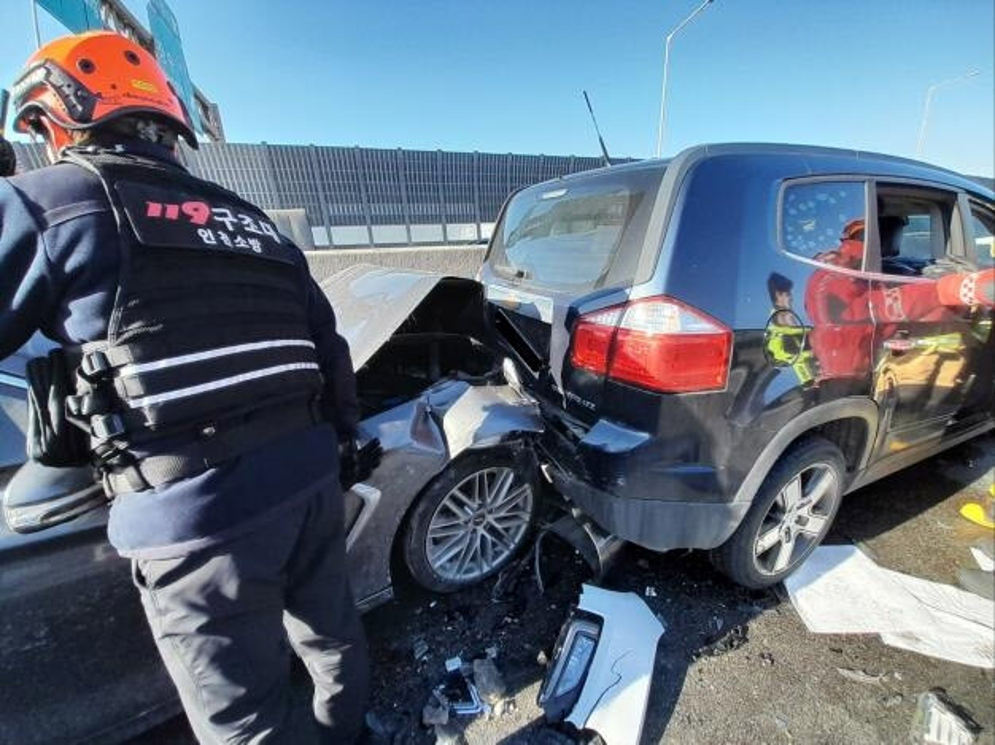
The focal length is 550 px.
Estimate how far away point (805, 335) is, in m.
1.980
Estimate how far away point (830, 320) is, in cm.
202.9
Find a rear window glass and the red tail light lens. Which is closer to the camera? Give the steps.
Rear window glass: pixel (576, 231), depth ≈ 229.1 cm
Red tail light lens: pixel (655, 345), depth ≈ 183.0 cm
Depths: 183.0 < 229.1
Closer to the camera: red tail light lens
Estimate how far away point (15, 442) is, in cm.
164.2
